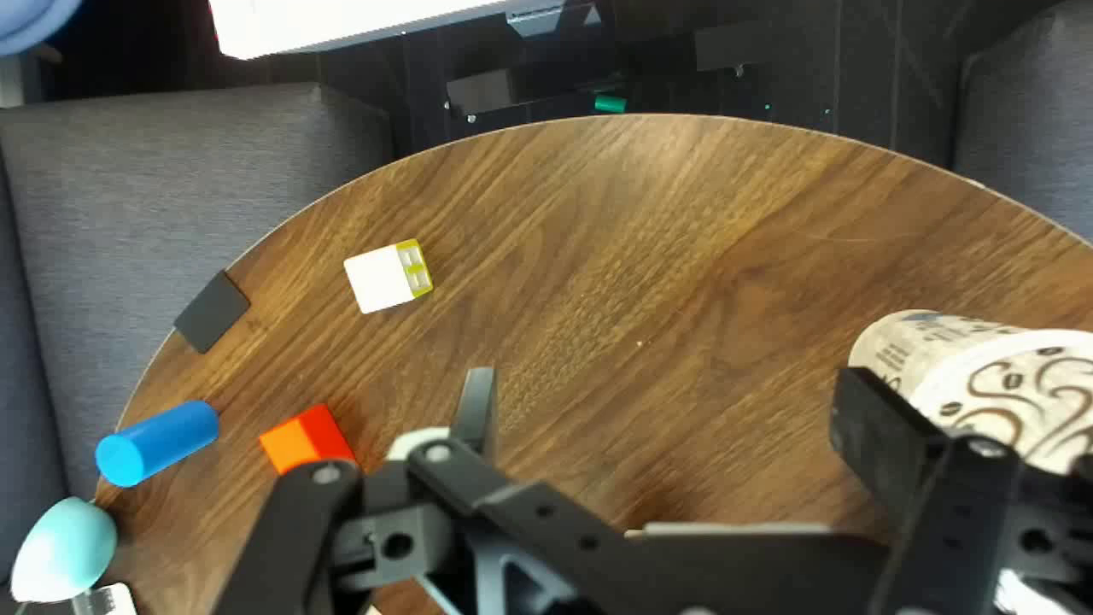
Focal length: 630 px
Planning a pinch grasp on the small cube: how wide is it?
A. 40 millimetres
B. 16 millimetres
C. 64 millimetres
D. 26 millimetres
A.
